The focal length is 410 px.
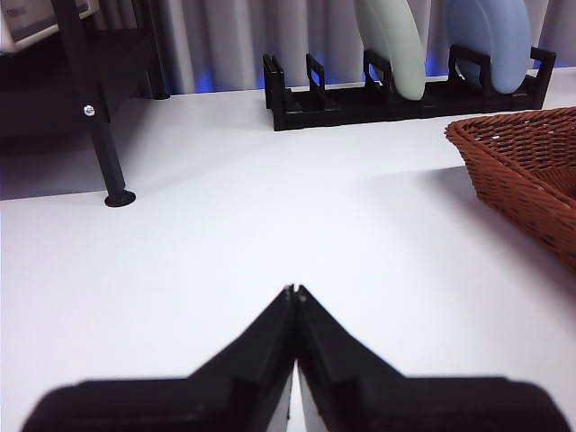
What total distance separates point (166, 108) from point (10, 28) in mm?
337

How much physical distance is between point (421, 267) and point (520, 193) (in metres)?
0.089

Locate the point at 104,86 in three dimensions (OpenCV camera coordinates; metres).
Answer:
(-0.171, -0.117, 0.371)

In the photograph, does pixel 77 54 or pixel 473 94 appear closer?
pixel 77 54

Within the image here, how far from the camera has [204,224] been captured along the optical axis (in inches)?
14.47

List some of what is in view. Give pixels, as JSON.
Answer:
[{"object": "basket", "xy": [526, 162]}]

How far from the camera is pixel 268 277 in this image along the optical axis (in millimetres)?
304

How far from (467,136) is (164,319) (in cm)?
28.6

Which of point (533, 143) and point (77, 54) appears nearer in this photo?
point (77, 54)

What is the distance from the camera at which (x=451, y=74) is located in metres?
0.668

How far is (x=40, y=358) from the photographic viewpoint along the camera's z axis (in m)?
0.247

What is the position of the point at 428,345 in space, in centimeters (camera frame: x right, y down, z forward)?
(8.1, 7.8, 24.9)

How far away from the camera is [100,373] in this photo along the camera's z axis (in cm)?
23.8

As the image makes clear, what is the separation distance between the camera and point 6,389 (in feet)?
0.754

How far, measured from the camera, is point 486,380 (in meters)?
0.057

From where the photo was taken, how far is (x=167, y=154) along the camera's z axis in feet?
1.650

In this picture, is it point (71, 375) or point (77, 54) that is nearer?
point (71, 375)

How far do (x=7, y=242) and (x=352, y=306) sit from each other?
296 mm
